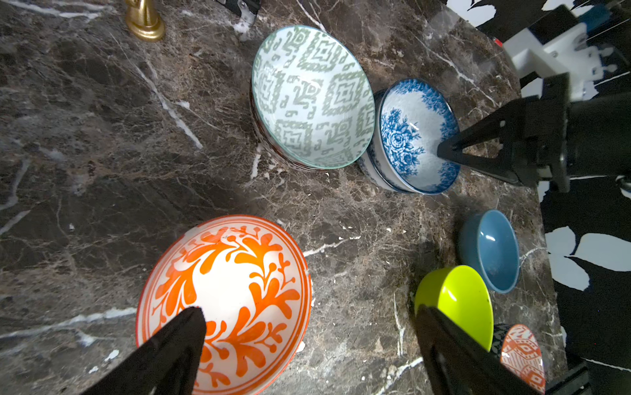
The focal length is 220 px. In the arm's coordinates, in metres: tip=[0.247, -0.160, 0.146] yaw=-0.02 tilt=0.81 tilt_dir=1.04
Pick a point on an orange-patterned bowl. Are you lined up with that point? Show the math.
Orange-patterned bowl: pixel (233, 268)
Spot straight below the gripper: (249, 279)
Error right in the picture ≈ -0.014 m
Error up in the picture ≈ 0.010 m
Picture right, in the arm's axes = (cos(yaw), sin(yaw)) = (cos(-0.02), sin(-0.02)) = (1.000, -0.020)
Picture up, in the arm's axes = (-sin(yaw), cos(yaw)) = (0.020, 1.000)
Move = error right × picture right + error up × picture up = -0.014 × (1.000, -0.020) + 0.010 × (0.020, 1.000) = (-0.014, 0.010) m
New position = tip + move = (0.247, -0.160) + (-0.014, 0.010) = (0.233, -0.150) m
Length of the move = √((-0.014)² + 0.010²) = 0.017 m
Lined up (within 0.02 m)? 0.017 < 0.02, so yes
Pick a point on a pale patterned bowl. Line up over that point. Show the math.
Pale patterned bowl: pixel (314, 102)
Spot straight below the gripper: (249, 279)
Error right in the picture ≈ 0.054 m
Error up in the picture ≈ 0.167 m
Picture right, in the arm's axes = (cos(yaw), sin(yaw)) = (cos(-0.02), sin(-0.02)) = (1.000, -0.020)
Picture up, in the arm's axes = (-sin(yaw), cos(yaw)) = (0.020, 1.000)
Move = error right × picture right + error up × picture up = 0.054 × (1.000, -0.020) + 0.167 × (0.020, 1.000) = (0.057, 0.166) m
New position = tip + move = (0.247, -0.160) + (0.057, 0.166) = (0.304, 0.006) m
Length of the move = √(0.057² + 0.166²) = 0.176 m
Lined up before the move (within 0.02 m)? 0.176 ≥ 0.02, so no
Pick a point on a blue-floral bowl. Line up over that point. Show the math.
Blue-floral bowl: pixel (417, 122)
Spot straight below the gripper: (249, 279)
Error right in the picture ≈ 0.184 m
Error up in the picture ≈ 0.164 m
Picture right, in the arm's axes = (cos(yaw), sin(yaw)) = (cos(-0.02), sin(-0.02)) = (1.000, -0.020)
Picture up, in the arm's axes = (-sin(yaw), cos(yaw)) = (0.020, 1.000)
Move = error right × picture right + error up × picture up = 0.184 × (1.000, -0.020) + 0.164 × (0.020, 1.000) = (0.187, 0.160) m
New position = tip + move = (0.247, -0.160) + (0.187, 0.160) = (0.434, 0.000) m
Length of the move = √(0.187² + 0.160²) = 0.246 m
Lined up before the move (within 0.02 m)? 0.246 ≥ 0.02, so no
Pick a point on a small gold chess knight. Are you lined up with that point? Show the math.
Small gold chess knight: pixel (145, 23)
Spot straight below the gripper: (249, 279)
Error right in the picture ≈ -0.100 m
Error up in the picture ≈ 0.202 m
Picture right, in the arm's axes = (cos(yaw), sin(yaw)) = (cos(-0.02), sin(-0.02)) = (1.000, -0.020)
Picture up, in the arm's axes = (-sin(yaw), cos(yaw)) = (0.020, 1.000)
Move = error right × picture right + error up × picture up = -0.100 × (1.000, -0.020) + 0.202 × (0.020, 1.000) = (-0.096, 0.204) m
New position = tip + move = (0.247, -0.160) + (-0.096, 0.204) = (0.151, 0.044) m
Length of the move = √((-0.096)² + 0.204²) = 0.225 m
Lined up (within 0.02 m)? 0.225 ≥ 0.02, so no
